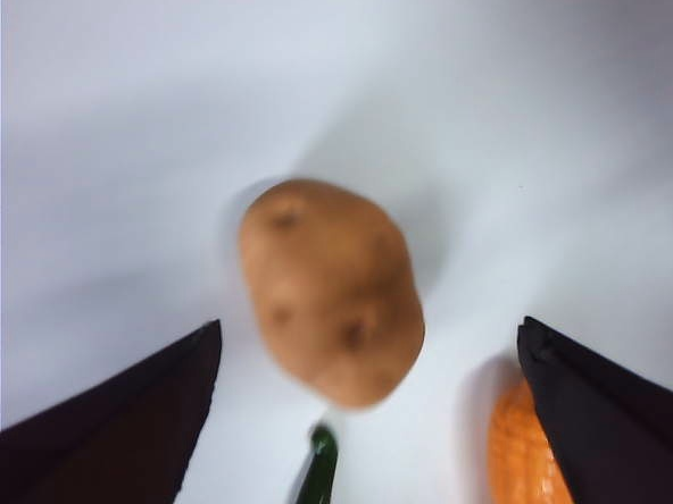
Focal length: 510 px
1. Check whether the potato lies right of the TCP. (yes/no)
No.
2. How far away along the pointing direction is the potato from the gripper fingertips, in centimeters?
I'd say 5.2 cm.
